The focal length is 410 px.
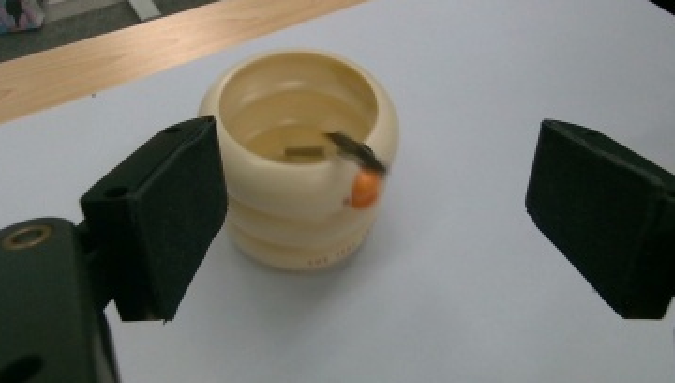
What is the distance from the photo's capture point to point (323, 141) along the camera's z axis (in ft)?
0.922

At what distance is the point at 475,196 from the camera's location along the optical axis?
11.71 inches

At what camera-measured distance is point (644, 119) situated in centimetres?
35.9

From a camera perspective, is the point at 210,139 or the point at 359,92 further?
the point at 359,92

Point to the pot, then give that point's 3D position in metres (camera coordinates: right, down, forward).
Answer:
[299,175], at (-0.017, -0.007, 0.180)

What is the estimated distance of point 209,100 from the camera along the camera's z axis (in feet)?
0.660

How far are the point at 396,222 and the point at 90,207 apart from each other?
227 millimetres

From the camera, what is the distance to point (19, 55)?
4.029ft

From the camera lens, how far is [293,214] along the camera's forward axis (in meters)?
0.190

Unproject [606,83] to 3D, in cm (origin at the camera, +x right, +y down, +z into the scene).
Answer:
(26.4, -10.6, 38.2)

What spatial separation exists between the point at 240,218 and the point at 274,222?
21mm

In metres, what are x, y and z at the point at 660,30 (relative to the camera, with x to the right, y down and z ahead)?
(0.374, -0.185, 0.446)

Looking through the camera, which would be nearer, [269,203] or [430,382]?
[269,203]

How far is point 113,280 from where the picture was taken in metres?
0.075

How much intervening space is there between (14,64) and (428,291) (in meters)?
0.397

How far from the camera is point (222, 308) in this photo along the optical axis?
0.241 meters

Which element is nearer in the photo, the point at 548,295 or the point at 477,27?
the point at 548,295

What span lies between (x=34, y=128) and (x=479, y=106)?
348 millimetres
